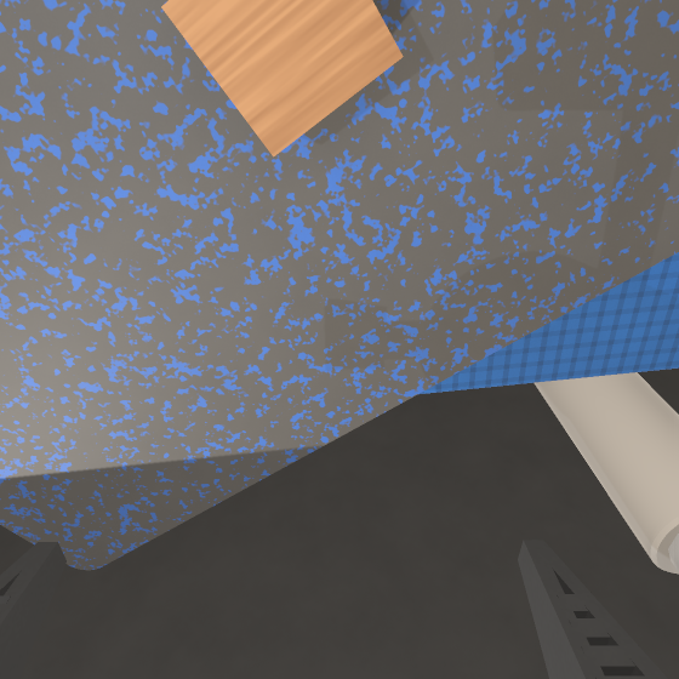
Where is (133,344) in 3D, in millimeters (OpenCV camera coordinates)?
(-113, 3, 280)

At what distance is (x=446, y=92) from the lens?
0.224m

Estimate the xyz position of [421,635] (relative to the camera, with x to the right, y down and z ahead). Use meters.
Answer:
(0.080, 0.289, 0.495)

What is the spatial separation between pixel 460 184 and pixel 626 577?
493mm

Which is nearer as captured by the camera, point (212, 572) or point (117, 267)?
point (117, 267)

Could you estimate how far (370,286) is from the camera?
0.272 metres

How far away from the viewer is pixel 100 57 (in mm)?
208

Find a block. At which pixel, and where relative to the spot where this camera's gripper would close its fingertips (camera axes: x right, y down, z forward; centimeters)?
(286,57), offset (-0.8, -13.2, 6.7)

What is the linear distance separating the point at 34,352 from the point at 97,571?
411mm

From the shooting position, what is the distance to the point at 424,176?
0.796 feet

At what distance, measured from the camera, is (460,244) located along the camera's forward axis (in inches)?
10.33

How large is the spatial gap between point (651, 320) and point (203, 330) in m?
0.260

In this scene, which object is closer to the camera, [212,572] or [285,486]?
[212,572]

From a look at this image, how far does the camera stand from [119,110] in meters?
0.218

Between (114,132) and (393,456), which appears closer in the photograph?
(114,132)

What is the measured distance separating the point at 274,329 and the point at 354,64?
148 mm

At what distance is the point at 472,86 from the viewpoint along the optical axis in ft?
0.733

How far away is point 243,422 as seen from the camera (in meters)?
0.315
